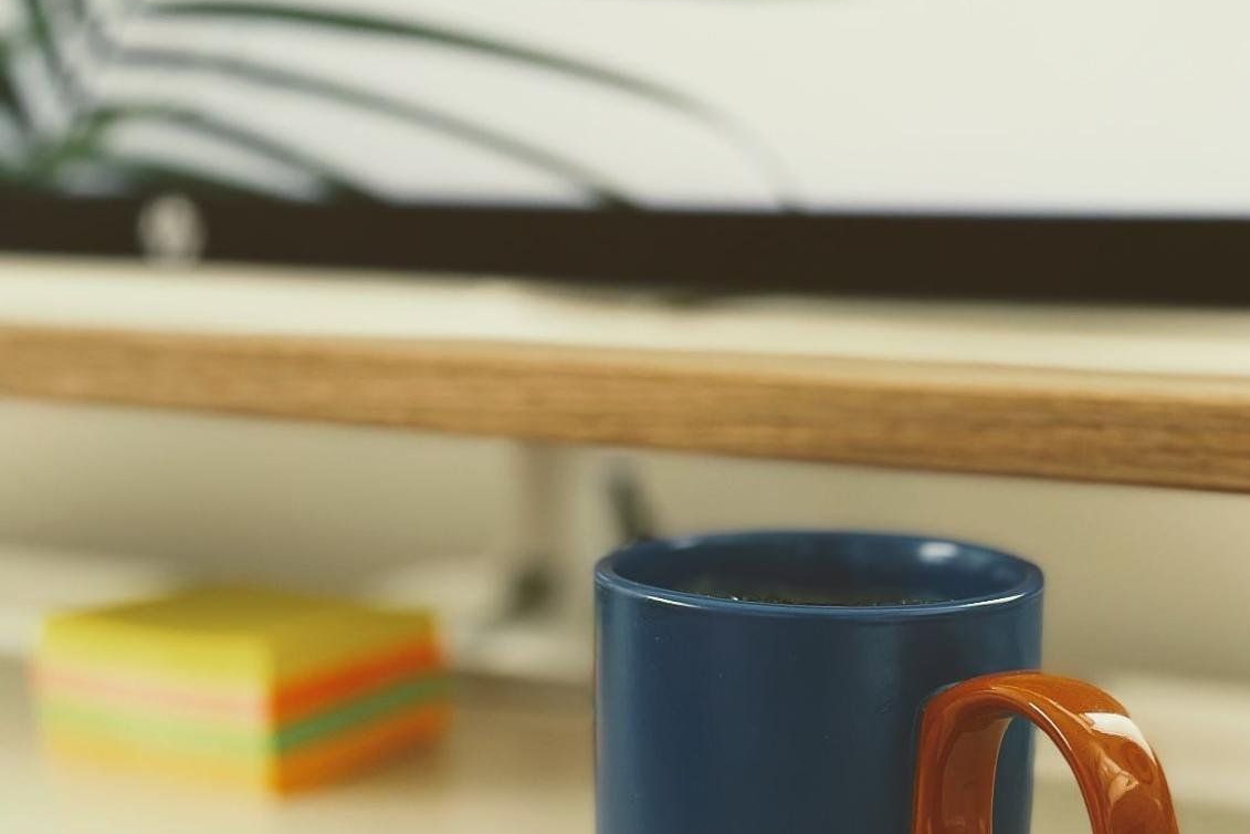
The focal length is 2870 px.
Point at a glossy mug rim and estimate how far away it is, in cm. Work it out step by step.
Location: (897, 545)
Opposite edges: (597, 567), (1039, 576)
Size in the image = √((1039 − 597)² + (576 − 567)²) = 442 px
True size ≈ 8.4 cm
Depth = focal length × true size / size in the image = 2870 × 8.4 / 442 = 54.5 cm
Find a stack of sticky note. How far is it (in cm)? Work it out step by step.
Location: (239, 685)
Opposite edges: (35, 685), (442, 689)
Size in the image = √((442 − 35)² + (689 − 685)²) = 407 px
True size ≈ 10.3 cm
Depth = focal length × true size / size in the image = 2870 × 10.3 / 407 = 72.6 cm
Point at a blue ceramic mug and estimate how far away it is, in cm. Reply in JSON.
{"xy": [851, 793], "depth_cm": 50.3}
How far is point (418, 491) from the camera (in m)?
0.901
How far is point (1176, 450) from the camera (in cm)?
58.7
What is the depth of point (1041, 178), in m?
0.706
